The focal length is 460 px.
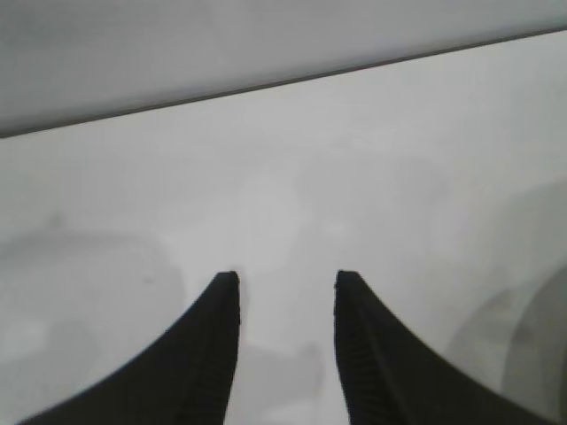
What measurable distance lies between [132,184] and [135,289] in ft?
0.182

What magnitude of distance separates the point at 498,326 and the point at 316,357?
0.112 meters

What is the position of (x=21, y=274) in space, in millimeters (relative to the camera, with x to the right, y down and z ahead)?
(-130, 36, 224)

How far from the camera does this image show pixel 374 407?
82 mm

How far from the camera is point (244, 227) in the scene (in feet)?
0.837

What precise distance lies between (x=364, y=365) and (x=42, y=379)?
0.616 ft

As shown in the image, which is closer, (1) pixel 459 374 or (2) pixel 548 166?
(1) pixel 459 374

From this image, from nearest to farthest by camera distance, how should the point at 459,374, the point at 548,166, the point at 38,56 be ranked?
the point at 459,374
the point at 38,56
the point at 548,166

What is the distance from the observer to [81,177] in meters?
0.241

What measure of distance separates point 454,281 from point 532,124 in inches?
5.17

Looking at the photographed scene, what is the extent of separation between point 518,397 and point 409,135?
0.166 m

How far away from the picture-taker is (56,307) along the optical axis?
0.224m

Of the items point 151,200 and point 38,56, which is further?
point 151,200

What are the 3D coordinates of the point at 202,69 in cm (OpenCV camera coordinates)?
(-4.8, -7.3, 25.4)

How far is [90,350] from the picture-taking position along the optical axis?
0.223 m

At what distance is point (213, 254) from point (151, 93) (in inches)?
3.86

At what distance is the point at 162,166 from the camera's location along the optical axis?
0.830 feet

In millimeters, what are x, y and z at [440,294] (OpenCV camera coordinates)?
(89, 55, 270)

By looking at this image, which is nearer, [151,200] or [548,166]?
[151,200]

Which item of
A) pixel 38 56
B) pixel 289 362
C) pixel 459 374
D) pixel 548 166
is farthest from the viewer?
pixel 548 166

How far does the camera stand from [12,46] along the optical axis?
19.4 cm

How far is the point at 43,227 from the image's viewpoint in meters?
0.232

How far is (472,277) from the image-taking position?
0.278 m
